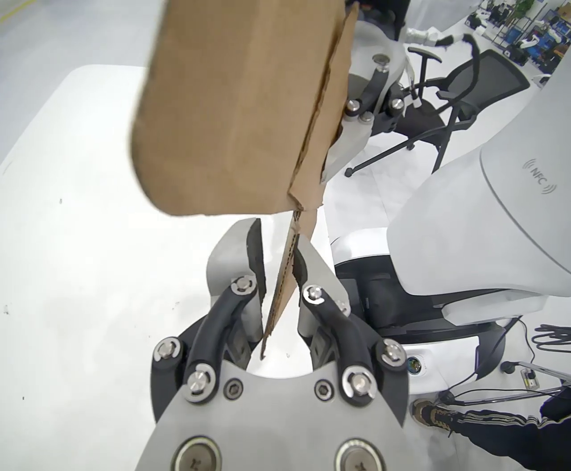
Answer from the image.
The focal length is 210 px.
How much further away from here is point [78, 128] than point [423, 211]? 79 millimeters
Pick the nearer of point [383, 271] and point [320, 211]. Point [320, 211]
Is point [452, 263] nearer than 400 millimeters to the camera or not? Yes
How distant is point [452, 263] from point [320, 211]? 217 millimeters
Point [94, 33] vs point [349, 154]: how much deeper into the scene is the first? 1670 millimeters
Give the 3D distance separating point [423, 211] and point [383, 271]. 605 millimeters
